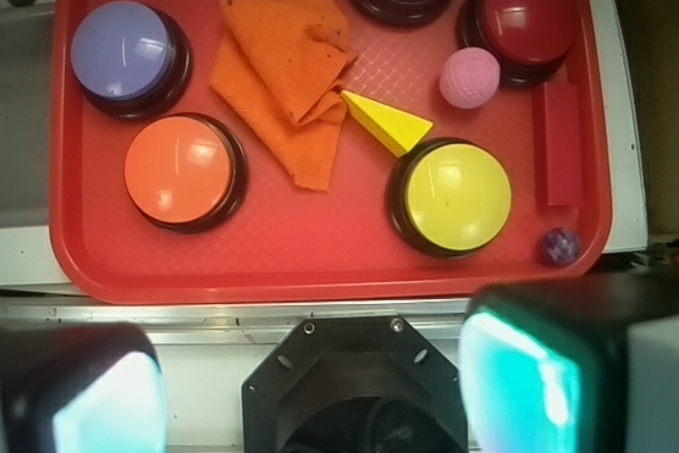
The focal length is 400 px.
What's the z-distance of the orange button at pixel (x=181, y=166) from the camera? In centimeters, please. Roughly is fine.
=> It's 27cm away.
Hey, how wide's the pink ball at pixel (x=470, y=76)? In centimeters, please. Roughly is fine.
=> roughly 4cm
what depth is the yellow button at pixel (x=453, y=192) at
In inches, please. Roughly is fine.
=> Its depth is about 11in.
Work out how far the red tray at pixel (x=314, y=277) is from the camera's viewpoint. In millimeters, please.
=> Estimated at 296mm.
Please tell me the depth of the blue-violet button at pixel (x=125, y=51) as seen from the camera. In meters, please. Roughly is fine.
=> Looks like 0.27m.
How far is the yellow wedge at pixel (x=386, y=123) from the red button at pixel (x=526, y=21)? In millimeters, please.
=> 124mm
